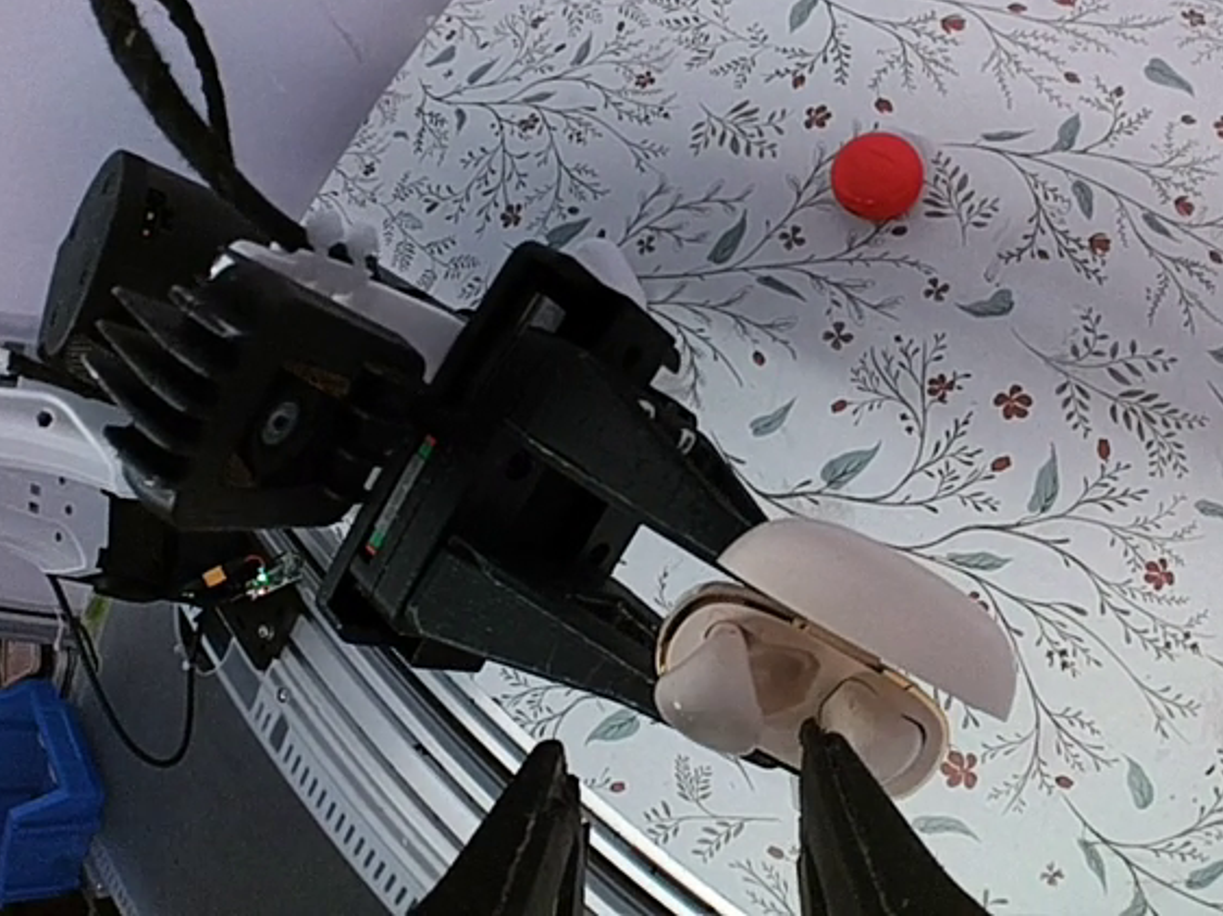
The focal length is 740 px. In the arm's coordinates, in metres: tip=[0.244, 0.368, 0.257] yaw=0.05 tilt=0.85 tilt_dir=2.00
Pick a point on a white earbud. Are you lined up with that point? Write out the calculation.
White earbud: at (706, 697)
Where the gripper would land, going straight down: (715, 755)
Offset right in the picture ≈ -0.001 m
Offset up in the picture ≈ 0.009 m
Picture right, in the arm's axes = (cos(yaw), sin(yaw)) = (cos(0.05), sin(0.05)) = (0.999, 0.050)
Picture up, in the arm's axes = (-sin(yaw), cos(yaw)) = (-0.050, 0.999)
Move = offset right × picture right + offset up × picture up = -0.001 × (0.999, 0.050) + 0.009 × (-0.050, 0.999) = (-0.001, 0.009) m
Target = tip + move = (0.244, 0.368) + (-0.001, 0.009) = (0.243, 0.377) m
Distance to move = √((-0.001)² + 0.009²) = 0.009 m
Lined up (within 0.02 m)? 0.009 < 0.02, so yes
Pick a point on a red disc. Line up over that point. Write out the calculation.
Red disc: at (880, 170)
Where the gripper would land, going straight down: (715, 755)
Offset right in the picture ≈ 0.018 m
Offset up in the picture ≈ 0.238 m
Picture right, in the arm's axes = (cos(yaw), sin(yaw)) = (cos(0.05), sin(0.05)) = (0.999, 0.050)
Picture up, in the arm's axes = (-sin(yaw), cos(yaw)) = (-0.050, 0.999)
Move = offset right × picture right + offset up × picture up = 0.018 × (0.999, 0.050) + 0.238 × (-0.050, 0.999) = (0.006, 0.239) m
Target = tip + move = (0.244, 0.368) + (0.006, 0.239) = (0.250, 0.607) m
Distance to move = √(0.006² + 0.239²) = 0.239 m
Lined up already (within 0.02 m)? 0.239 ≥ 0.02, so no
